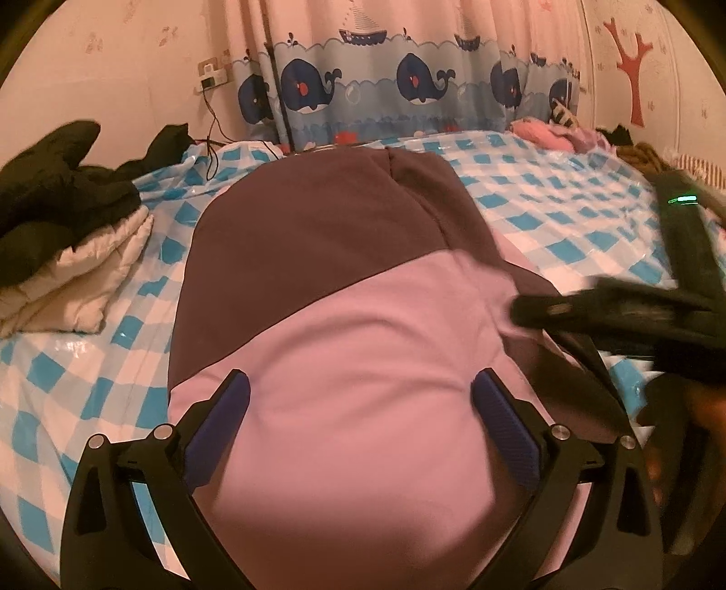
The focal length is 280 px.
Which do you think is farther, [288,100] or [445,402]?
[288,100]

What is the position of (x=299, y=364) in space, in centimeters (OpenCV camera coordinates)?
(-2.6, 2.8, 11.4)

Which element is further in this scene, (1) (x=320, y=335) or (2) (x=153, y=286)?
(2) (x=153, y=286)

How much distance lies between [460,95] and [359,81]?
0.428 metres

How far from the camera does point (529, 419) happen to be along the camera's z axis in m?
0.067

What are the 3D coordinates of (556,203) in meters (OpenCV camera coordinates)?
(0.471, -0.224, 0.526)

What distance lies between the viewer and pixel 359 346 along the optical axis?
0.382 ft

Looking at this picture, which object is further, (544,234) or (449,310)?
(544,234)

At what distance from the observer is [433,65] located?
2.758ft

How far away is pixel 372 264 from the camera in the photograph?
13.9cm

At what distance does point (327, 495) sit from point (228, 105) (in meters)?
1.315

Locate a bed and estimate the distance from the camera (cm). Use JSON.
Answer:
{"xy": [567, 200], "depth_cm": 55.1}

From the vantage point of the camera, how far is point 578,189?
61.9 centimetres

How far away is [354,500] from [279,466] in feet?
0.099

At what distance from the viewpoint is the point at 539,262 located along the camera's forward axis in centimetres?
34.2

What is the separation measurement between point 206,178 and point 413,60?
35.76 inches

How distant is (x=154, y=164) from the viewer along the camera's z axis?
507 millimetres

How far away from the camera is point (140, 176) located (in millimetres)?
480
